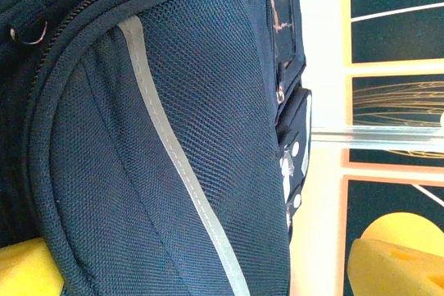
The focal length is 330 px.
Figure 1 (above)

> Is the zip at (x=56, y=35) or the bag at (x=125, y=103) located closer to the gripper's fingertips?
bag
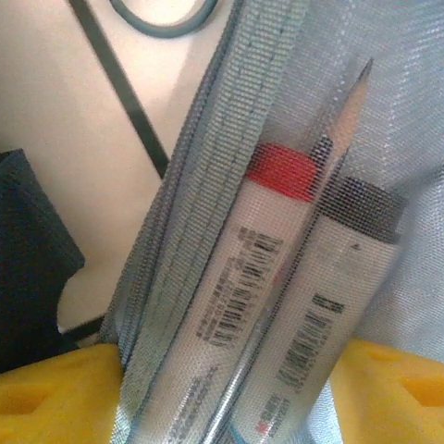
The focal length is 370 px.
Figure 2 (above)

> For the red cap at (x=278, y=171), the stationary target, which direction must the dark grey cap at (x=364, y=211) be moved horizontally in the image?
left
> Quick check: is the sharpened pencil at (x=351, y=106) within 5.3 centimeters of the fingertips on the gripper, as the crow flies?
no
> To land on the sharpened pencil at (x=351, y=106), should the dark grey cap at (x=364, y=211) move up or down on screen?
up
